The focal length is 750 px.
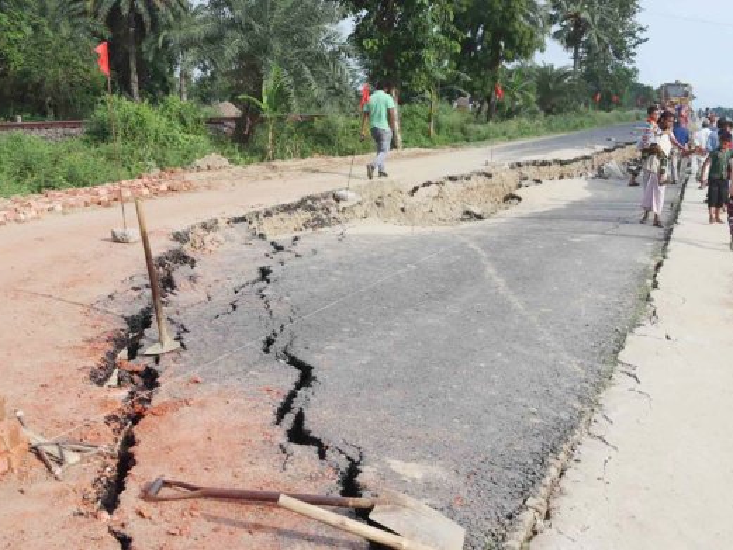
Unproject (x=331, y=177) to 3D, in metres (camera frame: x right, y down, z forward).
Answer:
(-0.63, -1.74, 13.50)

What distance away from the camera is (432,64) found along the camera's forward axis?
67.5 feet

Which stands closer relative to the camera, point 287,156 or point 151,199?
point 151,199

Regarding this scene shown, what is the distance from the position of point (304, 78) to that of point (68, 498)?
1621cm

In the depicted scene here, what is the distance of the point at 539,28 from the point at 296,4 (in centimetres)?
1729

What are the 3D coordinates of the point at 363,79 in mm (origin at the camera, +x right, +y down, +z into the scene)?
(-78, -5158, 19895)

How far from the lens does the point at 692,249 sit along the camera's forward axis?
870 cm

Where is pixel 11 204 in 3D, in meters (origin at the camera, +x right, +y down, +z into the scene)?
(-4.94, -0.98, 10.39)

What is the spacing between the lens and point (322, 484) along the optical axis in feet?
11.1

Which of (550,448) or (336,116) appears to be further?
(336,116)

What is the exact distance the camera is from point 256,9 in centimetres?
1839

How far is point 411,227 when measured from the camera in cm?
999

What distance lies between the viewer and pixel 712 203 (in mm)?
10262

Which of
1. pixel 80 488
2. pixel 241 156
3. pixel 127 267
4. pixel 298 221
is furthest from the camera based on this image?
pixel 241 156

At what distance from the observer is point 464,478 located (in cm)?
347

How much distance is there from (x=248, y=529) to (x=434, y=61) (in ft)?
62.5

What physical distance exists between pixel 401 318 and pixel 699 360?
2133 mm

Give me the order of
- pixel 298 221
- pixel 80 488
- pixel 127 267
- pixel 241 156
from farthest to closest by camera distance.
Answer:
pixel 241 156 → pixel 298 221 → pixel 127 267 → pixel 80 488

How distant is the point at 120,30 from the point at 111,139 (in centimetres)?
1728

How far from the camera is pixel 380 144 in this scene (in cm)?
1277

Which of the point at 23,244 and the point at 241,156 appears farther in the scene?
the point at 241,156

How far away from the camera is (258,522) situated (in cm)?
303

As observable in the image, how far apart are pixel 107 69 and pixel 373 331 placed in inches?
168
